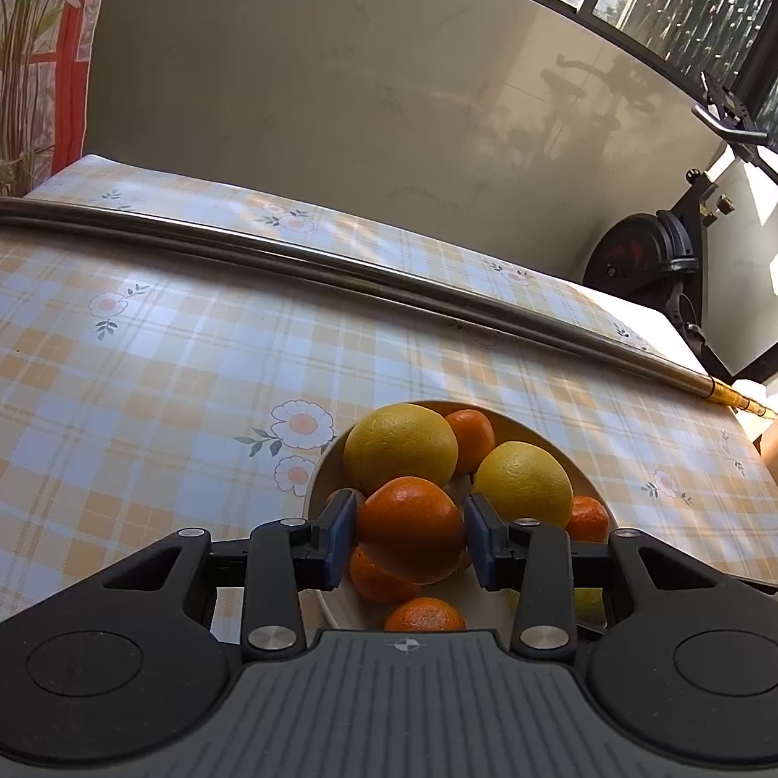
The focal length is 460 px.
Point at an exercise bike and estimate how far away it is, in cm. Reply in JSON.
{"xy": [648, 260], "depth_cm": 121.0}
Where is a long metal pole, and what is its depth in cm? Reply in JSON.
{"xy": [329, 269], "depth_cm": 37.9}
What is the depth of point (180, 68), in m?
1.049
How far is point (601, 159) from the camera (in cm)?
135.6
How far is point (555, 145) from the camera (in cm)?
132.5
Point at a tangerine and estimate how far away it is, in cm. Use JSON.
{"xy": [408, 528], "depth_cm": 13.1}
